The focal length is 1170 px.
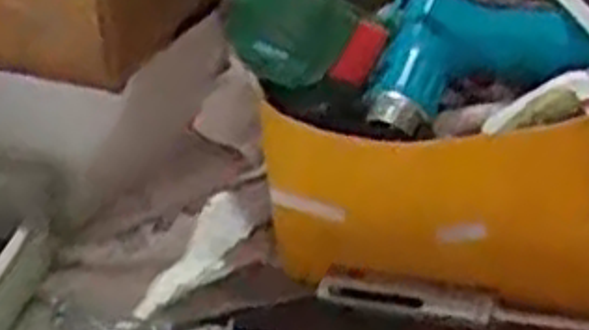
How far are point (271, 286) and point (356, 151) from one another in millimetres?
103

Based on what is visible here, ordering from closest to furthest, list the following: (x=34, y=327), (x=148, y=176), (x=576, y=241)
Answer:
(x=576, y=241)
(x=34, y=327)
(x=148, y=176)

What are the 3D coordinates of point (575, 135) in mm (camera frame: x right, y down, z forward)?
(111, -12, 463)

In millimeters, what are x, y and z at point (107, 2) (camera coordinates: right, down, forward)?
(-82, -71, 510)

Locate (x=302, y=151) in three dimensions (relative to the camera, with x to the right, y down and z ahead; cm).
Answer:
(0.4, -0.6, 50.4)

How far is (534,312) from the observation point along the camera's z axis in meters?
0.504

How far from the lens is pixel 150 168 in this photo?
2.071 feet

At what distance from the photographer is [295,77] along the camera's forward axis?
1.639 ft

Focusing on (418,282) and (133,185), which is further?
(133,185)

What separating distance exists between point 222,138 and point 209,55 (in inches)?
2.10

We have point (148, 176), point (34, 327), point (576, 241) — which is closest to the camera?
point (576, 241)

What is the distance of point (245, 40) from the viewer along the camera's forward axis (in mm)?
505

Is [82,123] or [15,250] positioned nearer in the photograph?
[15,250]

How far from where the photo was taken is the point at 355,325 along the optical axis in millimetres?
519

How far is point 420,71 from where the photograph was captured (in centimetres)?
49.3

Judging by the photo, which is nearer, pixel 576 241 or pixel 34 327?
pixel 576 241

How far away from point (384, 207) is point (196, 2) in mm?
145

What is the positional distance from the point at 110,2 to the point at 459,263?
19.1 centimetres

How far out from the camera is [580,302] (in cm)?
50.8

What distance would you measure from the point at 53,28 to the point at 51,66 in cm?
2.0

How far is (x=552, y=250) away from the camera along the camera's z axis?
49.7 cm

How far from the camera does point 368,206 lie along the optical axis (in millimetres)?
505

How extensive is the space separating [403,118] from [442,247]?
0.063 meters
